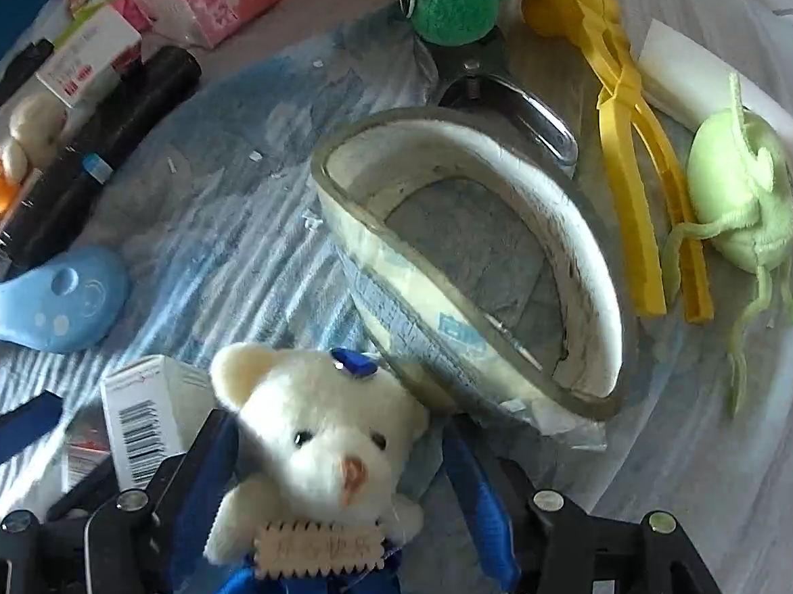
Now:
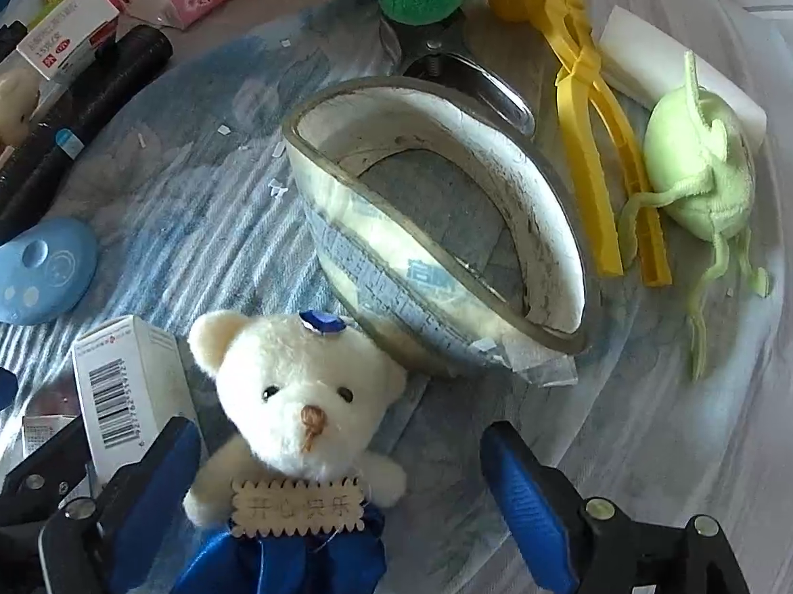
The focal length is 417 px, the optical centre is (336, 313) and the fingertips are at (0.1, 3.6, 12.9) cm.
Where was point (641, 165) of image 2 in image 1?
[684, 191]
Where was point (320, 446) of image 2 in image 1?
[358, 499]
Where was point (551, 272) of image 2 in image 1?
[590, 322]
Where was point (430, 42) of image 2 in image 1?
[467, 62]
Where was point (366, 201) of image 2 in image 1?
[396, 251]
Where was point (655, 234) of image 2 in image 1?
[698, 267]
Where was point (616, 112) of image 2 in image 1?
[658, 135]
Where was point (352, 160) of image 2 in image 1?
[388, 192]
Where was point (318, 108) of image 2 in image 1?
[348, 143]
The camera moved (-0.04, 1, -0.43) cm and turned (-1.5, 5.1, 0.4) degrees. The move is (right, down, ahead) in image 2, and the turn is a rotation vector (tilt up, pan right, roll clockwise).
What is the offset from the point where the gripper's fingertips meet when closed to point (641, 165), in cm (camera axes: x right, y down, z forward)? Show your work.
Same point in image 1: (684, 191)
Lens distortion: too large to triangulate
Depth: about 13.3 cm
Right of the camera: about 12.9 cm
Down from the camera: about -6.3 cm
Offset = (right, down, depth) - fingertips = (12.9, -6.3, 13.3) - (0.1, 3.6, 12.9) = (12.8, -9.9, 0.4) cm
Would the fingertips close on that exact spot? no
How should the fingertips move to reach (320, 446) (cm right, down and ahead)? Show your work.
Same point in image 1: (358, 499)
Lens distortion: too large to triangulate
Depth: about 9.8 cm
Right of the camera: about -0.4 cm
Down from the camera: about 3.3 cm
Offset = (right, down, depth) - fingertips = (-0.4, 3.3, 9.8) - (0.1, 3.6, 12.9) = (-0.5, -0.3, -3.1) cm
Would the fingertips close on that exact spot? maybe
